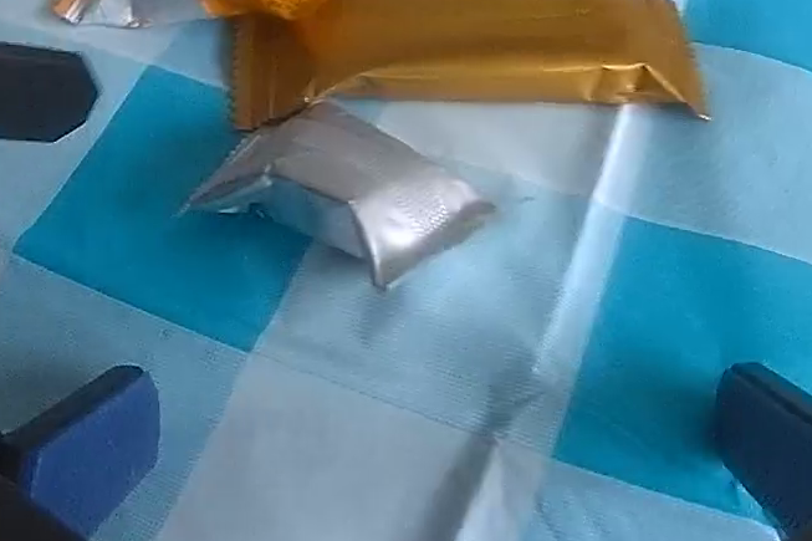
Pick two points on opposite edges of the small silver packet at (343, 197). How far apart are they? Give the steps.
Physical span ≈ 2.2 cm
Edges: (326, 242), (371, 126)
Span in the image = sqrt((371 - 326)^2 + (242 - 126)^2) = 124 px
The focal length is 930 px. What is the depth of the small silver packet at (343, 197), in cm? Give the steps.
Depth = focal length * physical span / span in the image = 930 * 2.2 / 124 = 16.5 cm
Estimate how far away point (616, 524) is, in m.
0.14
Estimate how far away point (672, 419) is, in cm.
15.4
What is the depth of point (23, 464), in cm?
9.2
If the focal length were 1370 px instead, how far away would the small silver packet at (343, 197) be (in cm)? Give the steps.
Depth = focal length * physical span / span in the image = 1370 * 2.2 / 124 = 24.3 cm
